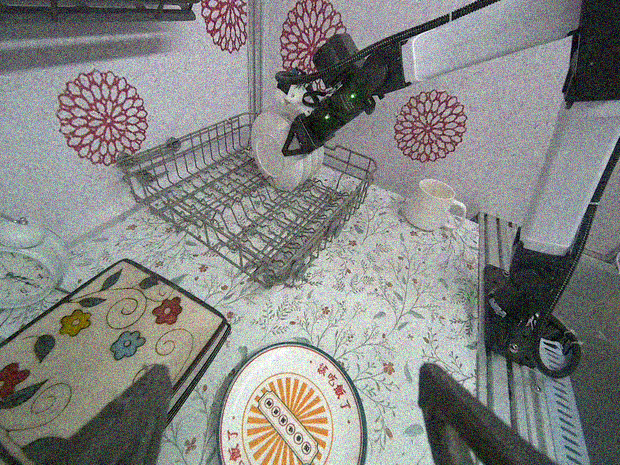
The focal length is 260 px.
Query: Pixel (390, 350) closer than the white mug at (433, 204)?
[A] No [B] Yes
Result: [B]
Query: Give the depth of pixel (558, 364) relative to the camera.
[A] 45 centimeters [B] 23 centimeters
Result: [A]
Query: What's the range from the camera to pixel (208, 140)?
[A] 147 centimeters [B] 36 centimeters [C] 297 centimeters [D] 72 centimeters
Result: [D]
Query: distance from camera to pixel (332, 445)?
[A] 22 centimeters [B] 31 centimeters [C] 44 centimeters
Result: [B]
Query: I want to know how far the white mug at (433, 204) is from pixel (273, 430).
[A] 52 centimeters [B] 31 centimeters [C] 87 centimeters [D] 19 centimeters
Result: [A]
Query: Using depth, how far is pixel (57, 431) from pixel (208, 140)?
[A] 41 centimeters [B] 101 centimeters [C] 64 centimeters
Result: [C]
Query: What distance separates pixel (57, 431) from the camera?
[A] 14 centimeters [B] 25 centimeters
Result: [B]
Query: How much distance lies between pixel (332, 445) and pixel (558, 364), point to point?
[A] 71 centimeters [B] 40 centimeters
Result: [B]
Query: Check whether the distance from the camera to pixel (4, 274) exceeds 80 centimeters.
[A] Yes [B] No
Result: [B]
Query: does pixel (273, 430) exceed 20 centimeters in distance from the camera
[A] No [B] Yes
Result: [B]
